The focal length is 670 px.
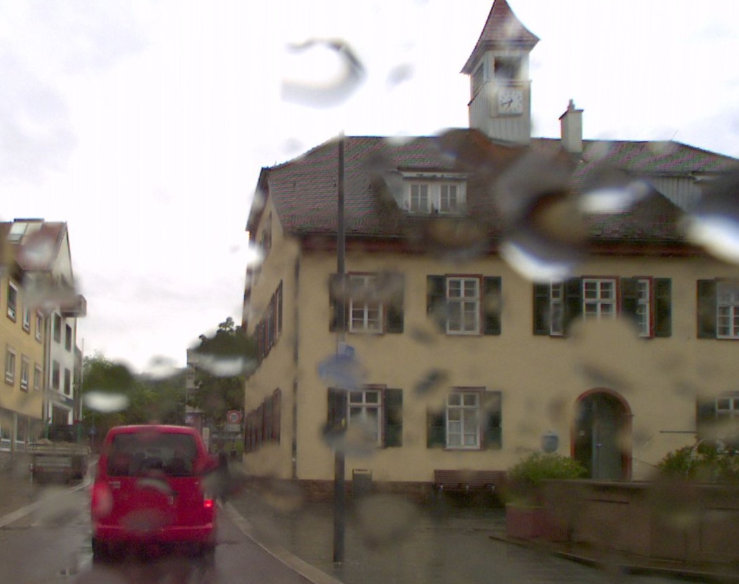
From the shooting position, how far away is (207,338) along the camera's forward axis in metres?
35.6

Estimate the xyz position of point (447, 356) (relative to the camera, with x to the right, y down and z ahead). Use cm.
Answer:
(190, 175, 1940)

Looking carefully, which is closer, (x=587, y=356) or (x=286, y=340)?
(x=286, y=340)

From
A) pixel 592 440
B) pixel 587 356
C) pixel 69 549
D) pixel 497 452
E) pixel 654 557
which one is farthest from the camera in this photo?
pixel 592 440

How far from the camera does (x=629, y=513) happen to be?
390 inches

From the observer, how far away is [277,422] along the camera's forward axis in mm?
20057

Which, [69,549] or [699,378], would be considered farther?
[699,378]

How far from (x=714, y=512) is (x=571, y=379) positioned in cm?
1117

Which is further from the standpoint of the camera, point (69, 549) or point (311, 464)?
point (311, 464)

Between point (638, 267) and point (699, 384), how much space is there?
11.4 ft

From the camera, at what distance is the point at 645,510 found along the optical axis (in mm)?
9457

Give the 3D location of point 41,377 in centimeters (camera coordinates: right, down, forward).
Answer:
(-1963, 453, 3731)

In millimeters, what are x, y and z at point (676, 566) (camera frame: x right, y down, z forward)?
(3533, 3272, 8894)

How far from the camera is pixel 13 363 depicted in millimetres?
31476

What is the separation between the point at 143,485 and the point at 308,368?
1062cm

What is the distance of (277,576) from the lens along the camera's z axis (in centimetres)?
732

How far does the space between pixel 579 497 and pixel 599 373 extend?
9.99 metres

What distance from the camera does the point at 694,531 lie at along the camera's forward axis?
9.15 metres

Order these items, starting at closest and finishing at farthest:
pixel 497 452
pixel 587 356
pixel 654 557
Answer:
1. pixel 654 557
2. pixel 497 452
3. pixel 587 356

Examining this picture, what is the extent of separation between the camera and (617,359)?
20.7 metres

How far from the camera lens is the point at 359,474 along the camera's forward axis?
17.3m

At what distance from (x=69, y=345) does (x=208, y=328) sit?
855 inches

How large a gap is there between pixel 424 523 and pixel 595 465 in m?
5.01
